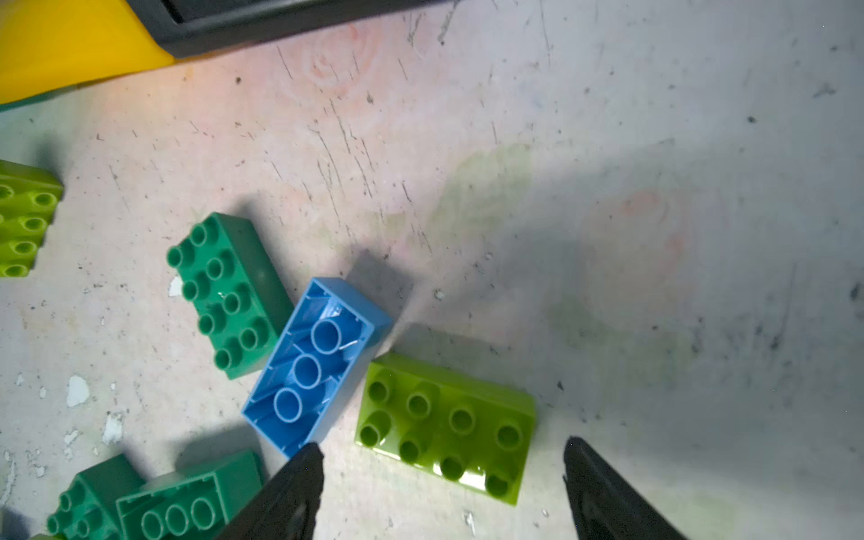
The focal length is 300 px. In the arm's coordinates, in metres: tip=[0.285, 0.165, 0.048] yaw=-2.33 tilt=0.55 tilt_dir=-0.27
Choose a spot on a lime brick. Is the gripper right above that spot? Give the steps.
Lime brick: pixel (444, 428)
Going straight down, the gripper lands at: (449, 431)
Gap right in the image ~ -0.002 m
Gap up in the image ~ 0.001 m
Image right, in the arm's axes = (cos(yaw), sin(yaw)) = (cos(-2.33), sin(-2.33)) = (-0.688, -0.725)
Image up, in the arm's axes = (-sin(yaw), cos(yaw)) = (0.725, -0.688)
Move = gap right * image right + gap up * image up = -0.002 * (-0.688, -0.725) + 0.001 * (0.725, -0.688) = (0.002, 0.001) m
New position = tip + move = (0.285, 0.165) + (0.002, 0.001) = (0.287, 0.166) m
Length of the move = sqrt(0.002**2 + 0.001**2) = 0.002 m
Lined up (within 0.02 m)? 0.002 < 0.02, so yes
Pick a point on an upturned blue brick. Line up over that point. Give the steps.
Upturned blue brick: pixel (315, 365)
Going straight down, the gripper lands at: (449, 431)
Gap right in the image ~ -0.059 m
Gap up in the image ~ 0.019 m
Image right, in the arm's axes = (cos(yaw), sin(yaw)) = (cos(-2.33), sin(-2.33)) = (-0.688, -0.725)
Image up, in the arm's axes = (-sin(yaw), cos(yaw)) = (0.725, -0.688)
Move = gap right * image right + gap up * image up = -0.059 * (-0.688, -0.725) + 0.019 * (0.725, -0.688) = (0.054, 0.030) m
New position = tip + move = (0.285, 0.165) + (0.054, 0.030) = (0.339, 0.195) m
Length of the move = sqrt(0.054**2 + 0.030**2) = 0.062 m
Lined up to begin with (within 0.02 m)? 0.062 >= 0.02, so no
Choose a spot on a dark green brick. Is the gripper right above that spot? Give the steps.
Dark green brick: pixel (228, 295)
Going straight down, the gripper lands at: (449, 431)
Gap right in the image ~ -0.094 m
Gap up in the image ~ 0.047 m
Image right, in the arm's axes = (cos(yaw), sin(yaw)) = (cos(-2.33), sin(-2.33)) = (-0.688, -0.725)
Image up, in the arm's axes = (-sin(yaw), cos(yaw)) = (0.725, -0.688)
Move = gap right * image right + gap up * image up = -0.094 * (-0.688, -0.725) + 0.047 * (0.725, -0.688) = (0.099, 0.036) m
New position = tip + move = (0.285, 0.165) + (0.099, 0.036) = (0.384, 0.201) m
Length of the move = sqrt(0.099**2 + 0.036**2) = 0.105 m
Lined up (within 0.02 m)? 0.105 >= 0.02, so no
